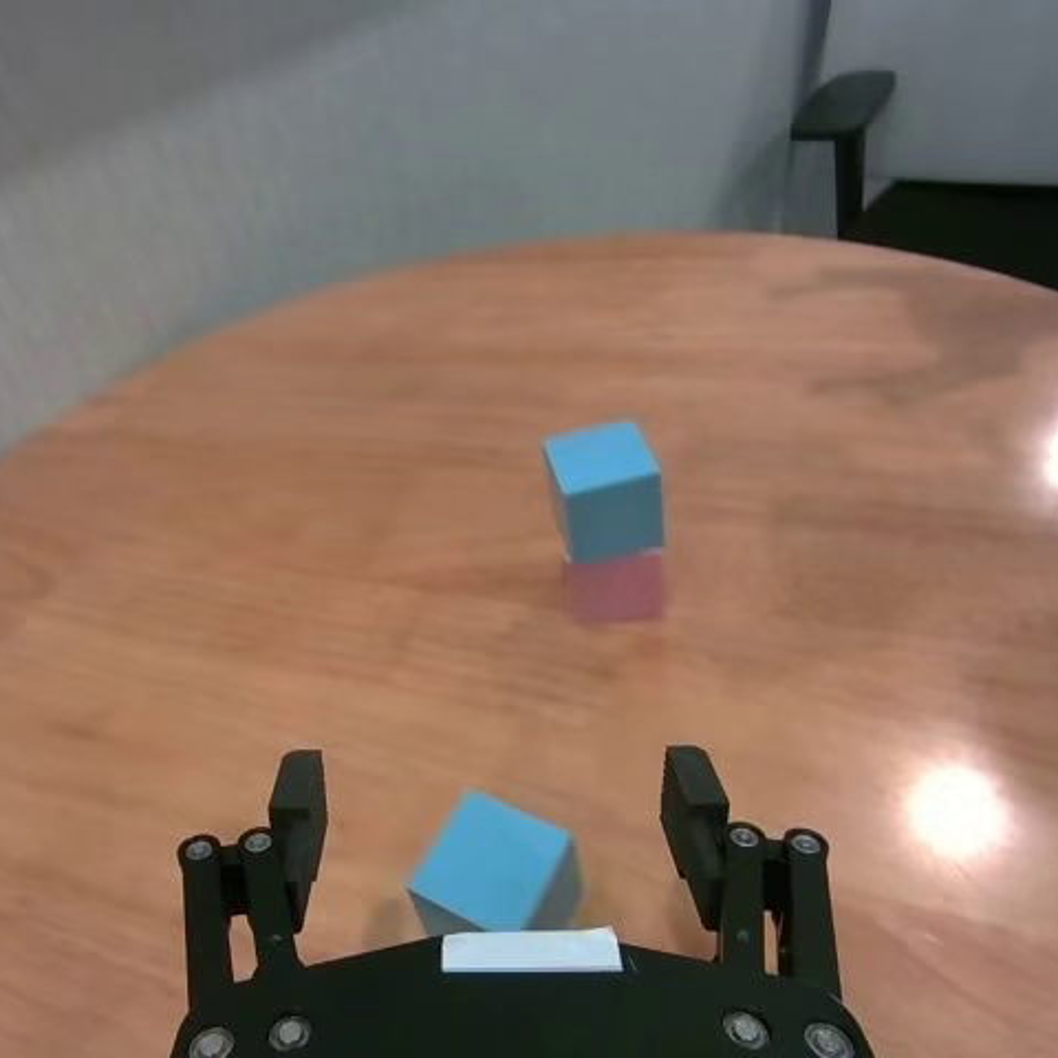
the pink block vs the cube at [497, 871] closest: The cube.
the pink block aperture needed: 31mm.
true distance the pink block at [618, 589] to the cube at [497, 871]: 111mm.
